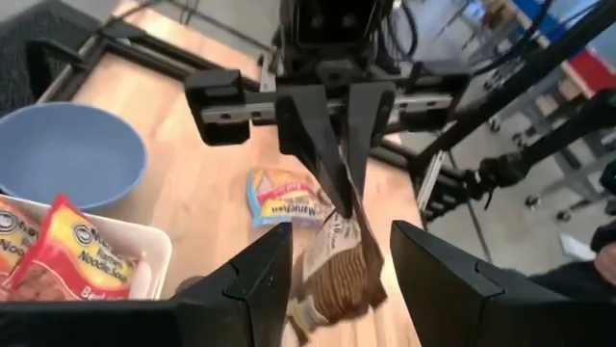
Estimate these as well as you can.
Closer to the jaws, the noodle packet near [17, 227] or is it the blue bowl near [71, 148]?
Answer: The noodle packet.
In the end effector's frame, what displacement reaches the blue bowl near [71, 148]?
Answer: Left: 31.9 cm, down: 4.7 cm and forward: 28.9 cm.
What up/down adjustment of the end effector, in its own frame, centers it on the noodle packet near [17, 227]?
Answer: Down: 8.2 cm.
